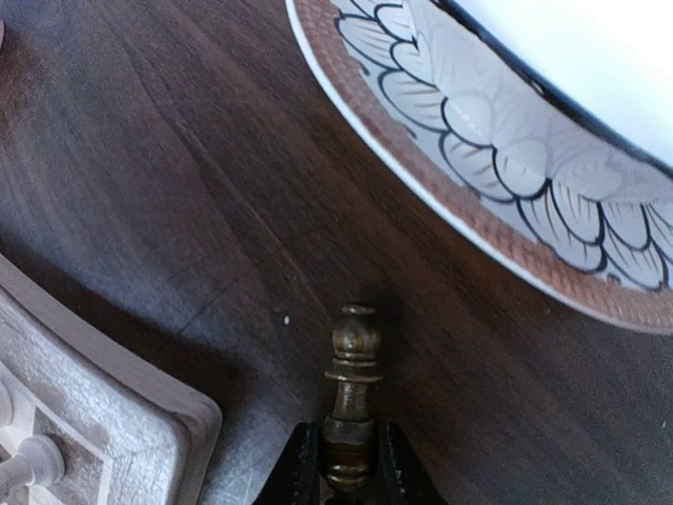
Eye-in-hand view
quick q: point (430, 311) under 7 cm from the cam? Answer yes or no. No
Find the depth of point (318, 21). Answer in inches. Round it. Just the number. 3
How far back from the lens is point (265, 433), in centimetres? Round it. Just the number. 10
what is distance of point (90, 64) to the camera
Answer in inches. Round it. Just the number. 5
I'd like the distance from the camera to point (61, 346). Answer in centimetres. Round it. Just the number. 8
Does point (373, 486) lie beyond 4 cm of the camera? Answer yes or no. Yes
